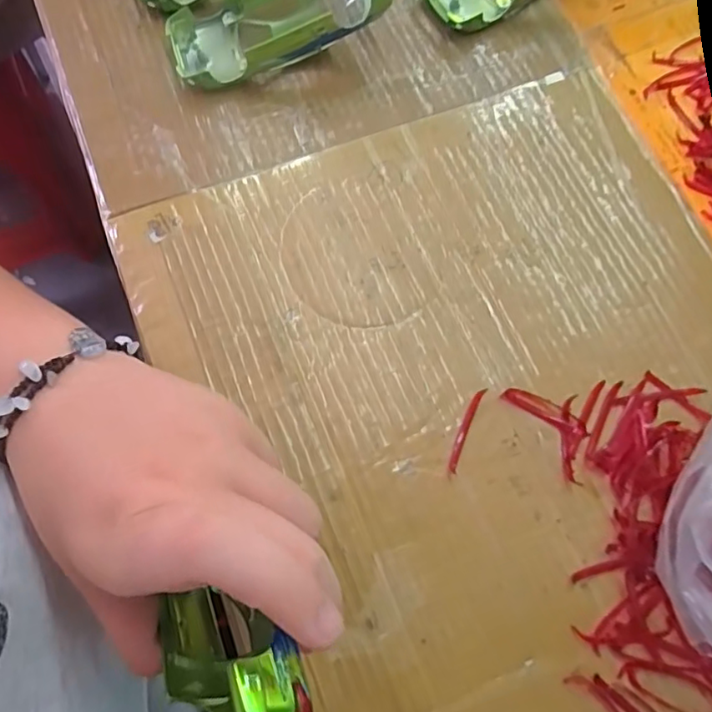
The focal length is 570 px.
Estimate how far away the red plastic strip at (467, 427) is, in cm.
28.2
